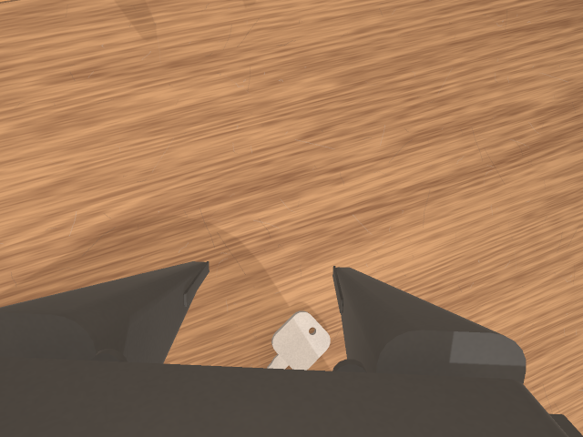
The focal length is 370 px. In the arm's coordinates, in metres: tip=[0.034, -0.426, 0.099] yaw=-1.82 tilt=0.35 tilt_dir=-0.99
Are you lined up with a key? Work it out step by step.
Key: pixel (299, 342)
Spot straight below the gripper: (250, 253)
Gap right in the image ≈ 0.027 m
Gap up in the image ≈ -0.045 m
Image right, in the arm's axes = (cos(yaw), sin(yaw)) = (cos(-1.82), sin(-1.82)) = (-0.247, -0.969)
Image up, in the arm's axes = (-sin(yaw), cos(yaw)) = (0.969, -0.247)
Move = gap right · image right + gap up · image up = 0.027 · (-0.247, -0.969) + (-0.045) · (0.969, -0.247) = (-0.050, -0.015) m
Target = tip + move = (0.034, -0.426) + (-0.050, -0.015) = (-0.016, -0.441) m
Distance to move = √((-0.050)² + (-0.015)²) = 0.052 m
Lined up (within 0.02 m)? 0.052 ≥ 0.02, so no
